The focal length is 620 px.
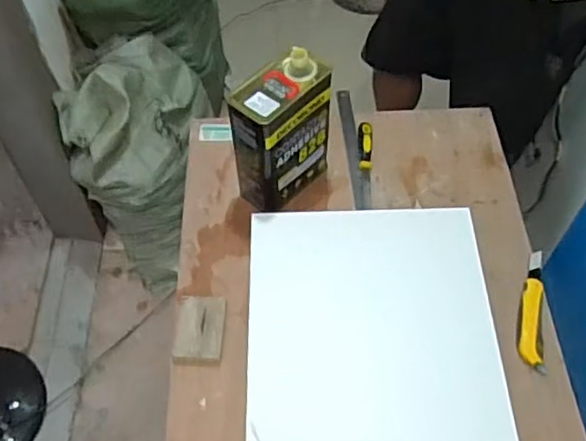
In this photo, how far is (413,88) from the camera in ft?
5.14

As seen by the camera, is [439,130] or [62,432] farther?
[62,432]

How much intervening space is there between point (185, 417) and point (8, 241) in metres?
0.99

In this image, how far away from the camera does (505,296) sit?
100.7cm

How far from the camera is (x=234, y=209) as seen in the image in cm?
113.0

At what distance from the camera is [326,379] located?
0.90 metres

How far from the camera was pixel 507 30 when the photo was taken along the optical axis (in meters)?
1.12

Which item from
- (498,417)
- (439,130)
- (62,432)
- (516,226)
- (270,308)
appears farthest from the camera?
(62,432)

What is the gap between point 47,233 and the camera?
5.451 ft

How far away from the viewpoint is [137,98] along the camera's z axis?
1.39 m

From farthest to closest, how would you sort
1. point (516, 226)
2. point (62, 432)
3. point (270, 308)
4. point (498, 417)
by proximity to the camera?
point (62, 432), point (516, 226), point (270, 308), point (498, 417)

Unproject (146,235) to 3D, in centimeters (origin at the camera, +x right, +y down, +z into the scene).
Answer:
(-37.4, 3.9, 157.9)

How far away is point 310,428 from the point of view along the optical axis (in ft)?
2.82

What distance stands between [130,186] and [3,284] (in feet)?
1.51

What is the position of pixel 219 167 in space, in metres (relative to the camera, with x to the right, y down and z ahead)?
(-0.141, -0.103, 1.187)

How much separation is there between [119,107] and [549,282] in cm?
104.6

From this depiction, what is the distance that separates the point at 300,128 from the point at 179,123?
0.49 m

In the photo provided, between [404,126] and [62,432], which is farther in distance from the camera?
[62,432]

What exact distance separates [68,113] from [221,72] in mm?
678

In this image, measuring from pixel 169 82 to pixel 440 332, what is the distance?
2.775ft

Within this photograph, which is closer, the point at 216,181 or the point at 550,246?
the point at 216,181

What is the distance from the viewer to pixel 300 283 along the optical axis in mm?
983

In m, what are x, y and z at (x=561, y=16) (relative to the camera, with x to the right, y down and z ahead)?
(0.460, -0.348, 1.057)
